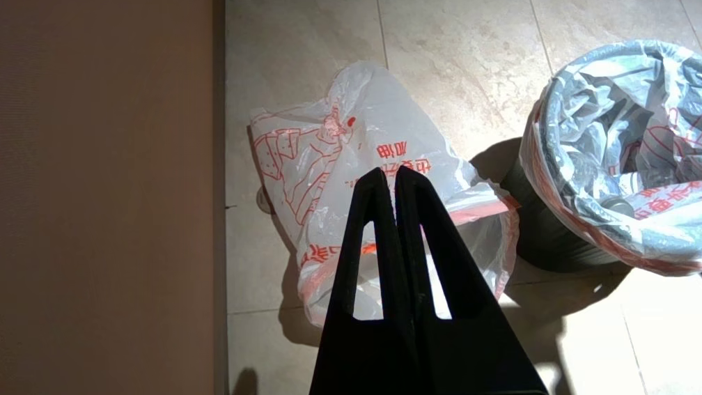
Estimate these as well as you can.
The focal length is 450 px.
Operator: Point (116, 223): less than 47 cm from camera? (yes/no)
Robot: Yes
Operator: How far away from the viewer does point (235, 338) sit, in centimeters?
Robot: 63.5 cm
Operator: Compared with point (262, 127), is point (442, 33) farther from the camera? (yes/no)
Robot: Yes
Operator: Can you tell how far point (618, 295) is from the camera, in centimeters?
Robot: 68.5 cm
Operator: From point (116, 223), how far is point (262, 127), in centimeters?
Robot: 40.1 cm
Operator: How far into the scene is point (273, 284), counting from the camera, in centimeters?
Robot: 66.6 cm
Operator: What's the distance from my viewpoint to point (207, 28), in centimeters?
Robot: 72.5 cm
